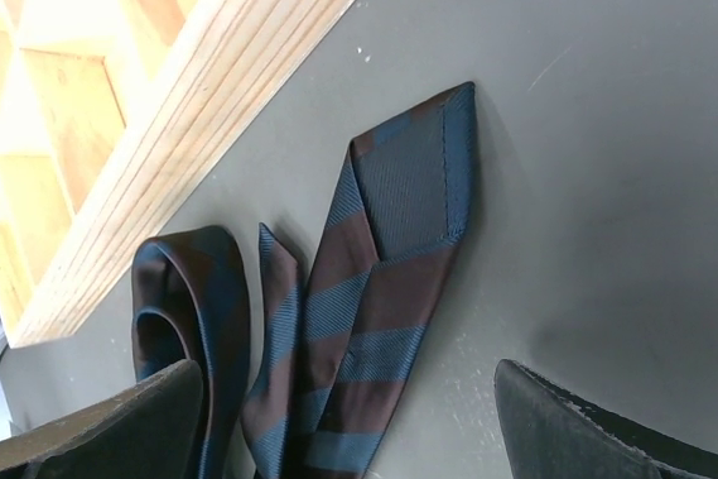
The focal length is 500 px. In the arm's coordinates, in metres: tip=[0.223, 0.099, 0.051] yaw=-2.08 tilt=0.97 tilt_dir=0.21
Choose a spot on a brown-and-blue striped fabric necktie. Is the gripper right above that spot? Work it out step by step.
Brown-and-blue striped fabric necktie: at (343, 333)
Spot straight below the gripper: (408, 348)
Gap right in the picture ≈ -0.040 m
Gap up in the picture ≈ -0.004 m
Picture right, in the arm's axes = (cos(yaw), sin(yaw)) = (cos(-2.08), sin(-2.08)) = (-0.487, -0.873)
Picture up, in the arm's axes = (-sin(yaw), cos(yaw)) = (0.873, -0.487)
Move = gap right × picture right + gap up × picture up = -0.040 × (-0.487, -0.873) + (-0.004) × (0.873, -0.487) = (0.016, 0.037) m
New position = tip + move = (0.223, 0.099) + (0.016, 0.037) = (0.239, 0.136) m
Length of the move = √(0.016² + 0.037²) = 0.040 m
Lined up (within 0.02 m)? 0.040 ≥ 0.02, so no
